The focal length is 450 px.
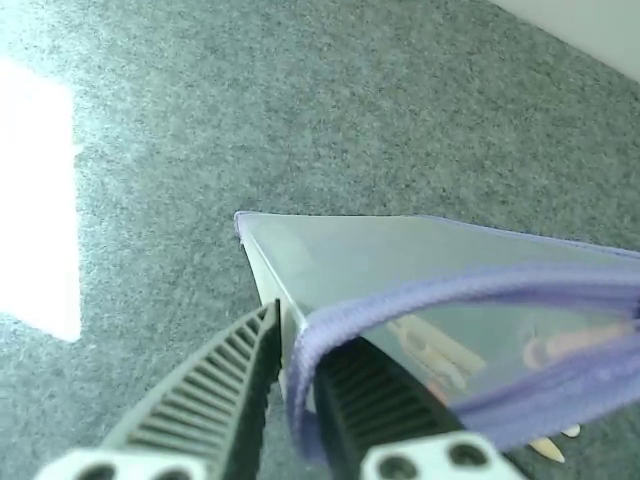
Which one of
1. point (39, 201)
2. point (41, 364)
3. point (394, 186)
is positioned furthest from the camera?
point (394, 186)

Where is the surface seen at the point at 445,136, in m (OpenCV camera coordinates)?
(0.101, -0.082, 0.361)

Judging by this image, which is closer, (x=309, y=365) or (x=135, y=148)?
(x=309, y=365)

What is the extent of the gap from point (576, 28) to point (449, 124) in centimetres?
17.4

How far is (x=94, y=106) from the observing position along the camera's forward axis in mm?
302

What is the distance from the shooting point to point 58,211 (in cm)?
27.5

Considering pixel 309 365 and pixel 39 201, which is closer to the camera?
pixel 309 365

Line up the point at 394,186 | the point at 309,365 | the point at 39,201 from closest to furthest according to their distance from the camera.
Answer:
the point at 309,365 < the point at 39,201 < the point at 394,186

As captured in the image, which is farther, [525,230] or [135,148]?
[525,230]

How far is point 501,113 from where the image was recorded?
38.1 centimetres

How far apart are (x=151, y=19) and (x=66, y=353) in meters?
0.240

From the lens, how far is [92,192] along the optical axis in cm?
28.4

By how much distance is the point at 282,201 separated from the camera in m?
0.311

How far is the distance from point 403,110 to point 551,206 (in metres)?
0.141

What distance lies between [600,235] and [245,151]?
0.943 feet

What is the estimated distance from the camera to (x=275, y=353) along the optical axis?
122 mm

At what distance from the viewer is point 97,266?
0.270 metres

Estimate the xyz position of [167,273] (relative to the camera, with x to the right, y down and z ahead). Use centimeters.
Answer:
(-9.3, 2.1, 27.8)

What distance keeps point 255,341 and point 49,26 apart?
313 millimetres

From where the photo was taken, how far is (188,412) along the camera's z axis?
0.090 metres

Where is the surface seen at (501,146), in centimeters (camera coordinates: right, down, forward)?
(14.9, -7.6, 37.0)

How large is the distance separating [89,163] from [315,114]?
159mm

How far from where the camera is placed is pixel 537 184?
1.201 ft
